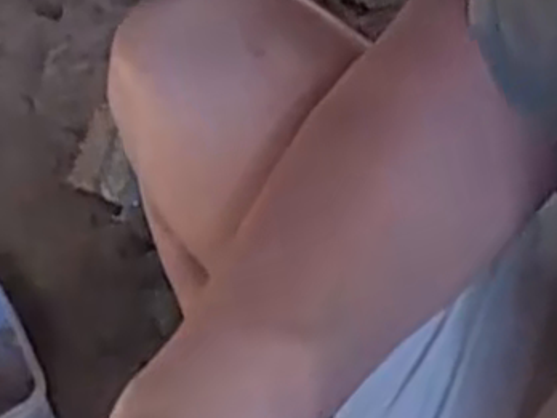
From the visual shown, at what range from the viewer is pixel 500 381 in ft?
1.762

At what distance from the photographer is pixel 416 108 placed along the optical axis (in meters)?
0.420

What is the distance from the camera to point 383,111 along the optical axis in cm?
42.5

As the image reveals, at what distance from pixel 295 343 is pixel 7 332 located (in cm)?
59.6

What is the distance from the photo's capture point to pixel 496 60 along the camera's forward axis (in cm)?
39.5

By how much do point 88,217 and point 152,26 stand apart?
43.7cm

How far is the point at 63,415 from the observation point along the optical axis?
2.907 ft

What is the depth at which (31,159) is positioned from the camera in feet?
3.319

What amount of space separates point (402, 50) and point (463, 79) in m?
0.031

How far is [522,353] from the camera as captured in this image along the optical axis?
0.537 metres

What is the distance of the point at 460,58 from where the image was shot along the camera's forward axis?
0.422 m

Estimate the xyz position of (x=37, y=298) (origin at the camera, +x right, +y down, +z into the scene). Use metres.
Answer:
(-0.207, 0.077, 0.960)

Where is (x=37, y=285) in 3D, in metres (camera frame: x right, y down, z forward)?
(-0.207, 0.066, 0.960)

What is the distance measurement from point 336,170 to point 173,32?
180 millimetres

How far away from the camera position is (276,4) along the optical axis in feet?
1.904

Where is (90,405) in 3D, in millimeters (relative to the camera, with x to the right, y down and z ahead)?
(-150, 156, 897)
